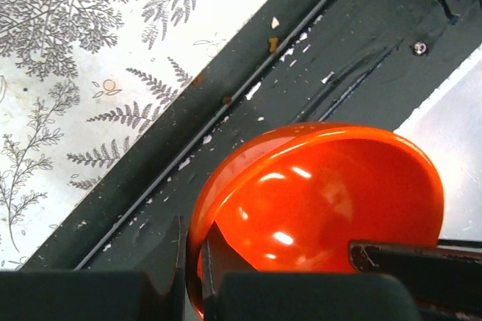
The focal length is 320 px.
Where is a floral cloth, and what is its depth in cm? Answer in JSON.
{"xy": [34, 82], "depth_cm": 19.7}
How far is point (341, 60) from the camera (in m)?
0.236
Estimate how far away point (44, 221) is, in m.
0.229
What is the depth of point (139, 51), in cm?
20.4
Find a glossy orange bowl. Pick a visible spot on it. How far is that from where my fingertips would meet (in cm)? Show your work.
Where the fingertips would meet: at (197, 219), depth ≈ 14.9 cm
Glossy orange bowl: at (325, 185), depth ≈ 15.6 cm
Ahead = object depth − fingertip depth = 15.6 − 14.9 = 0.7 cm
Right of the fingertips ≈ 6.3 cm
Down from the fingertips ≈ -1.6 cm
Distance = √(ahead² + right² + down²) = √(0.7² + 6.3² + (-1.6)²) = 6.5 cm
